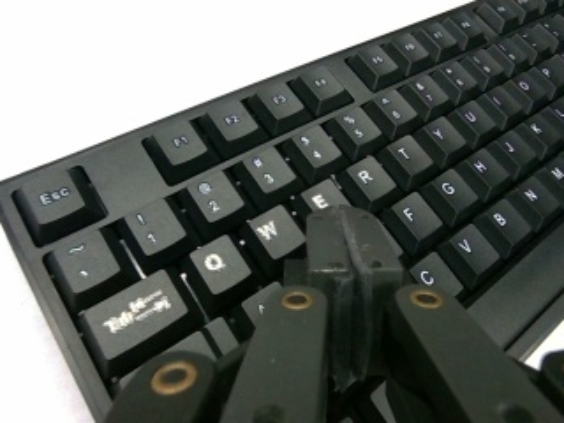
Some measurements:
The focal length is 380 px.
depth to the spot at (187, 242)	11 centimeters
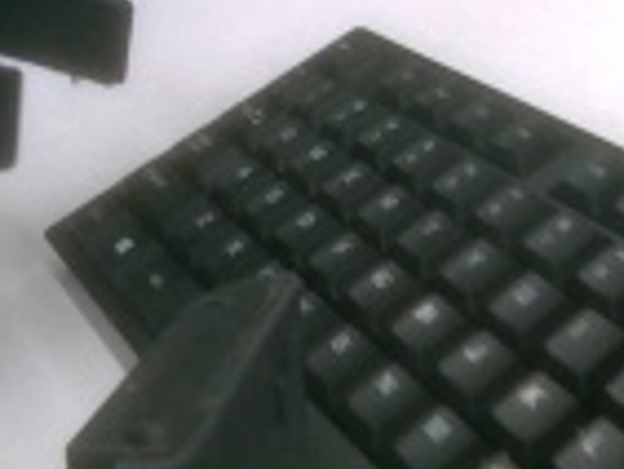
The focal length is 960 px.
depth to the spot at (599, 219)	23 centimeters
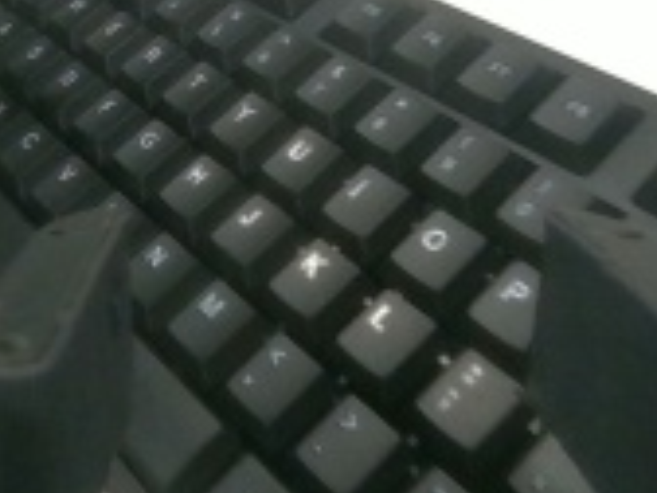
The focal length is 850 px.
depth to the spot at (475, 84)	18 centimeters
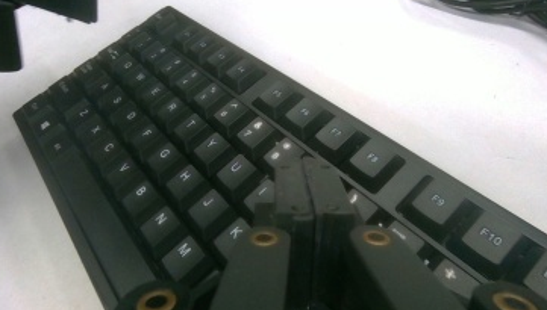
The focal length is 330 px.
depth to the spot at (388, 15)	21 centimeters
